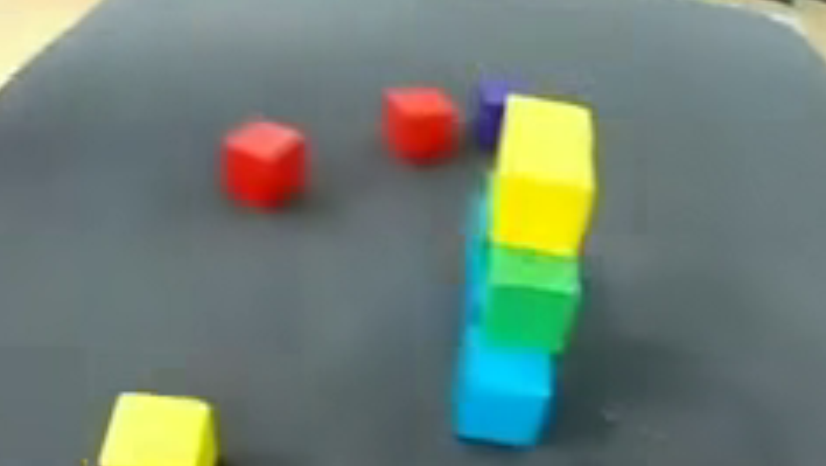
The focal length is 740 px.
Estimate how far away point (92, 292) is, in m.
0.315
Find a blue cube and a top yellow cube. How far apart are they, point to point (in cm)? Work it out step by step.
Blue cube: pixel (505, 387), depth ≈ 25.1 cm
Top yellow cube: pixel (544, 169), depth ≈ 24.5 cm
Gap across the image ≈ 7.5 cm
Depth gap = 25.1 - 24.5 = 0.6 cm
Total distance = √(gap across the image² + depth gap²) = √(7.5² + 0.6²) = 7.5 cm
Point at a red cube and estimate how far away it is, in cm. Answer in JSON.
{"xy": [264, 159], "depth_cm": 35.5}
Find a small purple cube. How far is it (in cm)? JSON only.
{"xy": [481, 117], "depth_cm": 43.0}
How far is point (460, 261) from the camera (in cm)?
34.8
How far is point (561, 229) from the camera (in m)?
0.251
